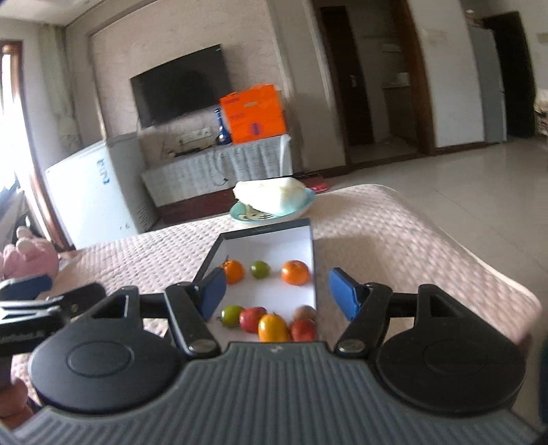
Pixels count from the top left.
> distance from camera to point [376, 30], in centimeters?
272.6
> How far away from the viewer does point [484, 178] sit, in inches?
63.6
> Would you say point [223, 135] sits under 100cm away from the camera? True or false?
false
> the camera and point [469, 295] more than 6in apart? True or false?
true
